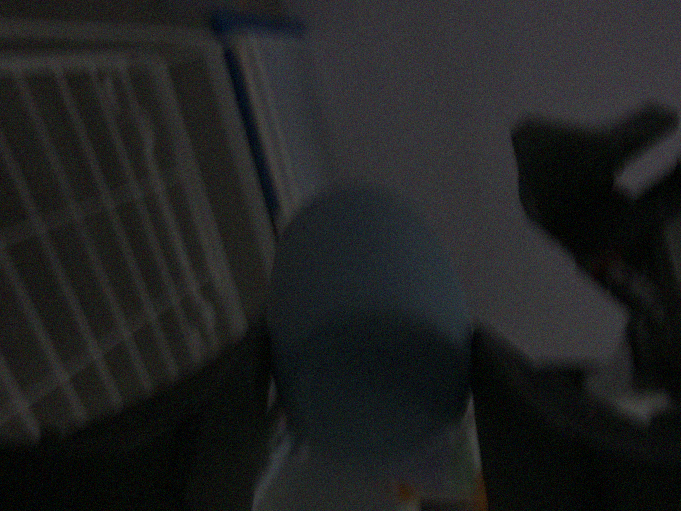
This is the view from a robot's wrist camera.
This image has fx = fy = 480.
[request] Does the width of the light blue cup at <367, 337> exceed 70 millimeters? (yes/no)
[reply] no
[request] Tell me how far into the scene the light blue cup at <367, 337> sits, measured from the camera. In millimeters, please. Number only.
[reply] 120
